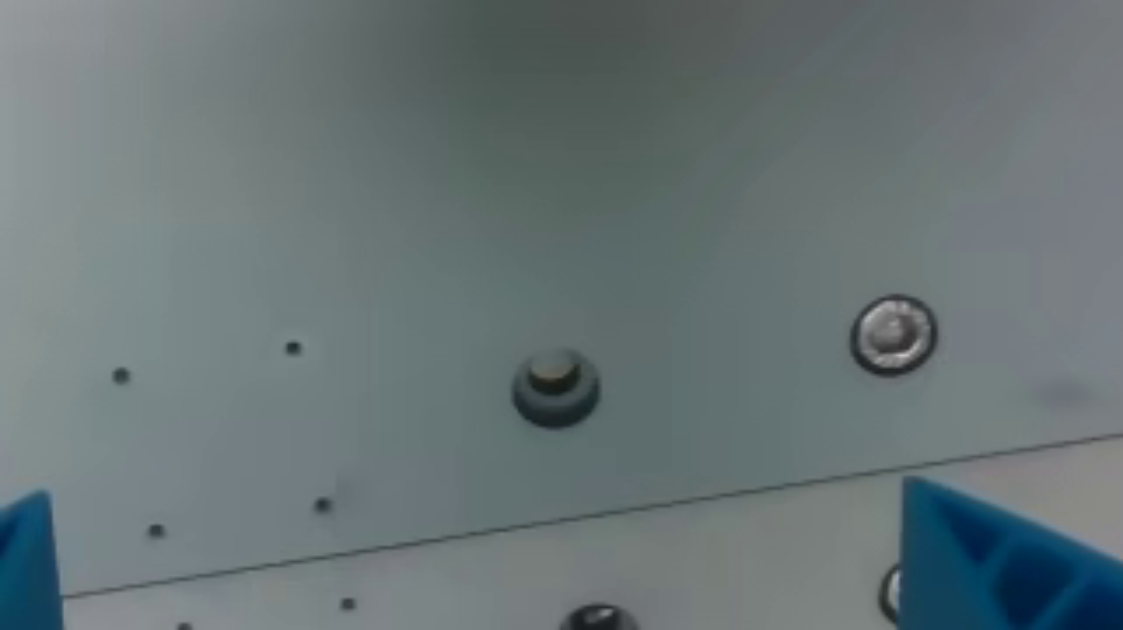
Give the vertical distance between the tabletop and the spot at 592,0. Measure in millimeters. 0 mm
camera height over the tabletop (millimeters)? 405 mm
